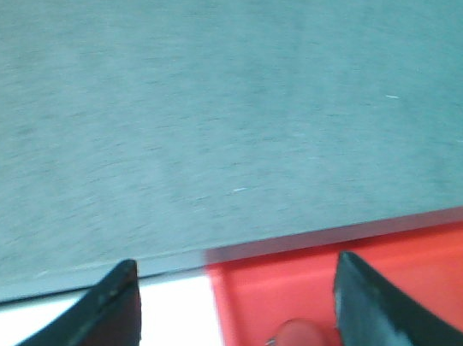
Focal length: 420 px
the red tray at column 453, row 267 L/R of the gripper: right
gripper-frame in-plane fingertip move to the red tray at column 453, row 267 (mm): 219 to the right; 169 down
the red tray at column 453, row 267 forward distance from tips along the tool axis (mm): 265
